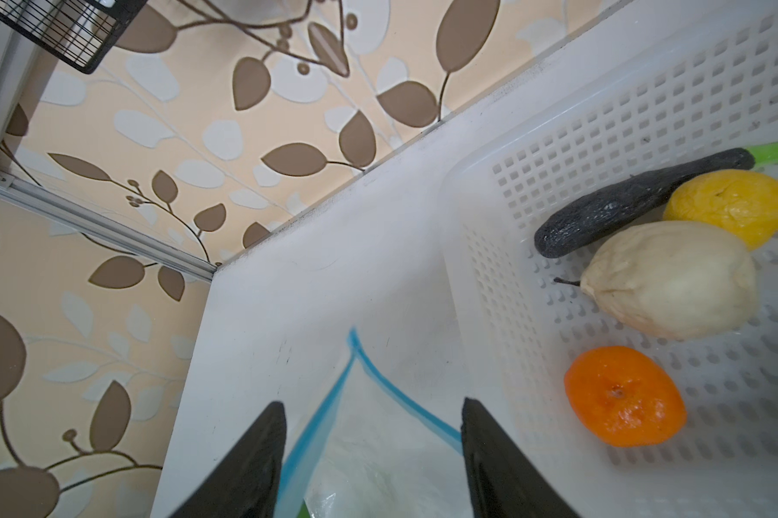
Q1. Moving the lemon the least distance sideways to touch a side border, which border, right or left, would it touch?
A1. right

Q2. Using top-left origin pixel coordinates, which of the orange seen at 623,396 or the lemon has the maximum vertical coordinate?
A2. the orange

